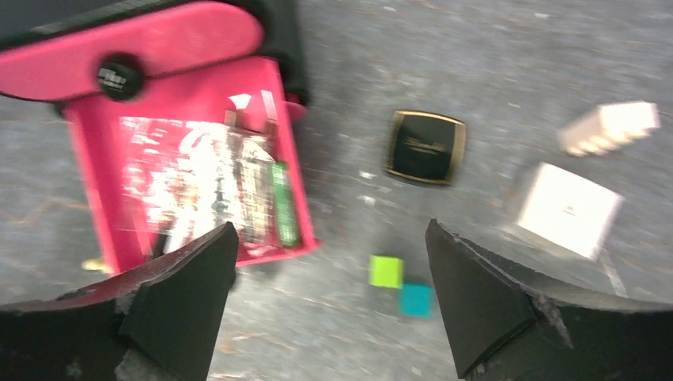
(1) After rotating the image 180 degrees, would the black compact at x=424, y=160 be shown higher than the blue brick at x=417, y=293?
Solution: no
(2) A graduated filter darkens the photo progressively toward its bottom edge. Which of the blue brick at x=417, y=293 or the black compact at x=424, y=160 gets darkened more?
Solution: the blue brick
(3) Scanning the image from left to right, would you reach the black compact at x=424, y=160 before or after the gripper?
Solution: after
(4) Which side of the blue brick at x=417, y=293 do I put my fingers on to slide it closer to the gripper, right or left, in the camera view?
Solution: right
